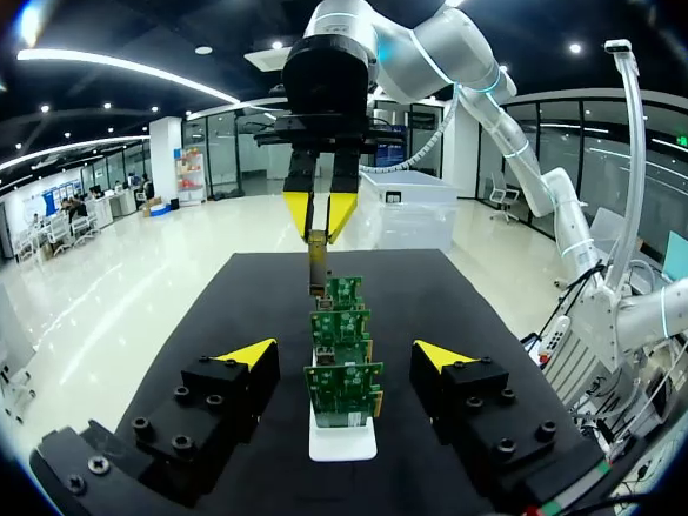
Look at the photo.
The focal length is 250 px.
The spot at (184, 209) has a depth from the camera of 474 cm.
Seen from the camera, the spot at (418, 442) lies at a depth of 24 cm.
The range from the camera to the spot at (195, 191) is 481 cm.
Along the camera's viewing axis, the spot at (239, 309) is 50 cm out.
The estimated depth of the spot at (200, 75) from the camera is 288 cm.
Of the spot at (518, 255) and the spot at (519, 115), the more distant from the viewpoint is the spot at (519, 115).
